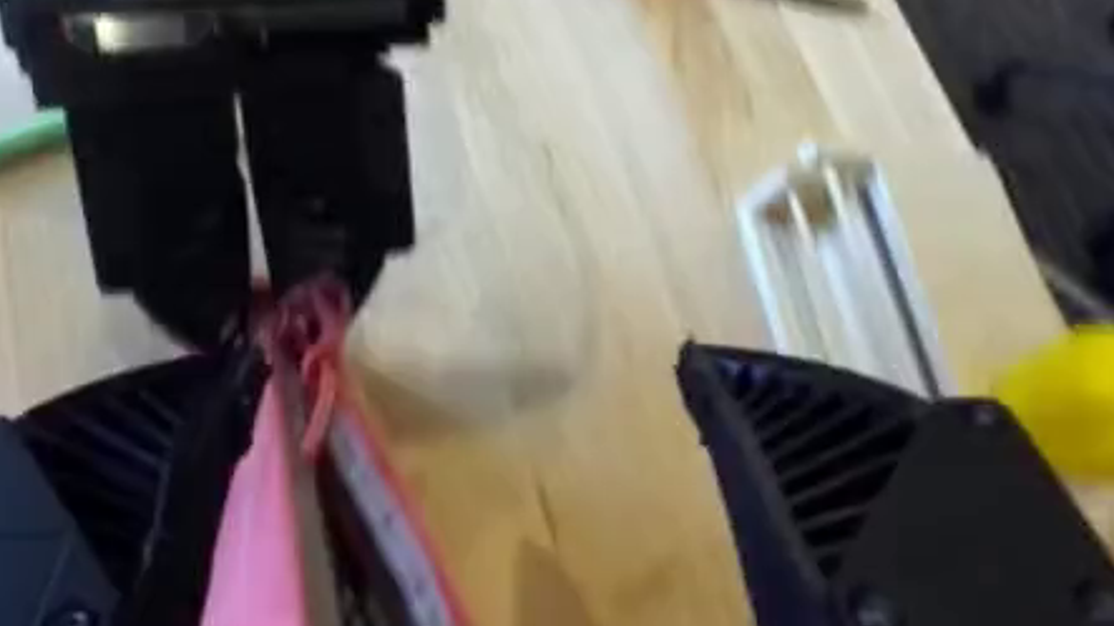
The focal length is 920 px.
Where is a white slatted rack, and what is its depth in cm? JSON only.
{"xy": [833, 240], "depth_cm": 43.2}
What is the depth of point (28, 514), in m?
0.124
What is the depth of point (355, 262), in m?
0.266
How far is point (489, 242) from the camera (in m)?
0.413
